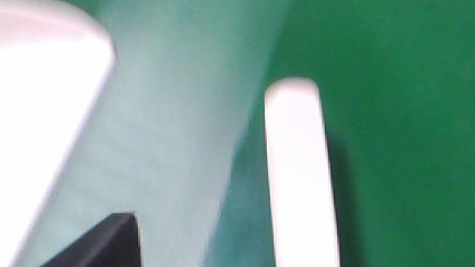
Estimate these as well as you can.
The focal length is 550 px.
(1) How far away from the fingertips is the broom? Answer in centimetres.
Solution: About 21.8 cm.
